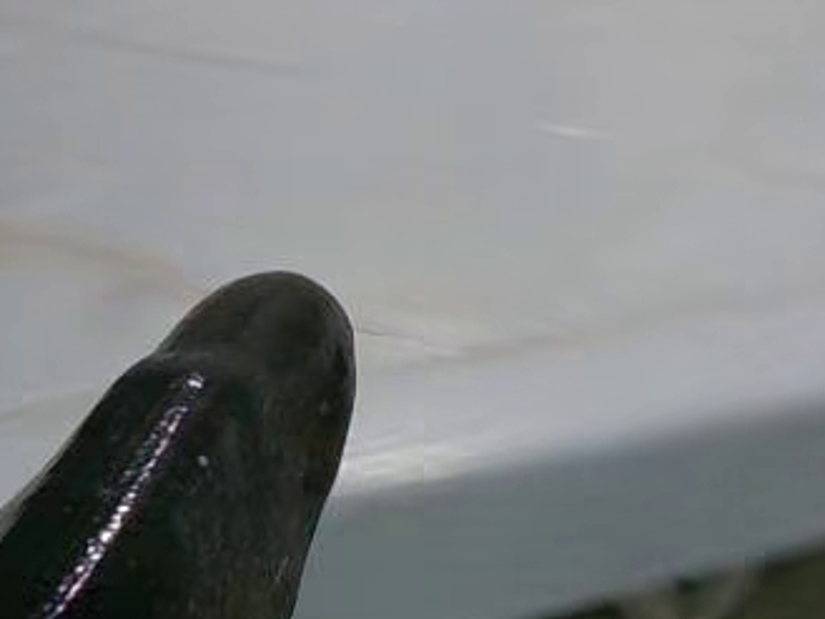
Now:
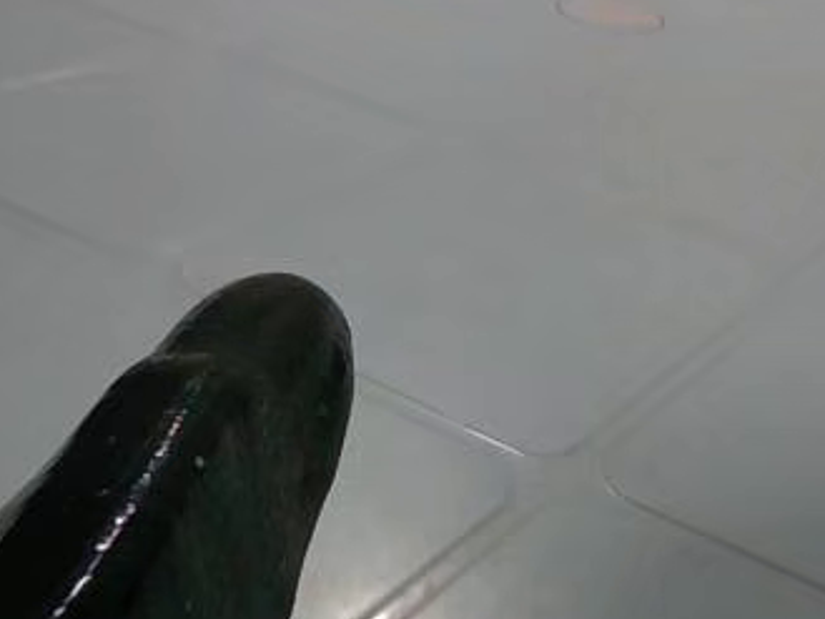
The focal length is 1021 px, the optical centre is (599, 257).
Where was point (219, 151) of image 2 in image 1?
[362, 39]
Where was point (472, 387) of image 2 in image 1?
[628, 143]
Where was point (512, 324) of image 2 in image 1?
[636, 111]
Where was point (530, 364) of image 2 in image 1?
[660, 129]
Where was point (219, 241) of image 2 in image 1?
[401, 86]
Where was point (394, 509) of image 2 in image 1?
[613, 198]
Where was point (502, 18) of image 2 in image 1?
out of view
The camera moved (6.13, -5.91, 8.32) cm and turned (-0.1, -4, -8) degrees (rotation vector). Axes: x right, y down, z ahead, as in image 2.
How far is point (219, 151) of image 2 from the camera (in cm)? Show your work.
Match in image 1: (362, 39)
Lens distortion: small
Without the rotation = (362, 39) rotated by (0.1, 4, 8) degrees = (468, 14)
Disparity in x = 468 − 219 = 249 px
Pixels from centre = 468 − 599 = -131 px
Depth = (focal length × move right − pixels from centre × move ahead) ÷ disparity = (1021 × 6.13 − (-131) × 8.32) ÷ 249 = (6258.73 − (-1089.92)) ÷ 249 = 7348.65 ÷ 249 = 29.5 cm
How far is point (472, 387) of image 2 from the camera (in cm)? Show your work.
Match in image 1: (628, 143)
Lens distortion: small
Without the rotation = (628, 143) rotated by (0.1, 4, 8) degrees = (715, 151)
Disparity in x = 715 − 472 = 243 px
Pixels from centre = 715 − 599 = 116 px
Depth = (focal length × move right − pixels from centre × move ahead) ÷ disparity = (1021 × 6.13 − 116 × 8.32) ÷ 243 = (6258.73 − 965.12) ÷ 243 = 5293.61 ÷ 243 = 21.8 cm
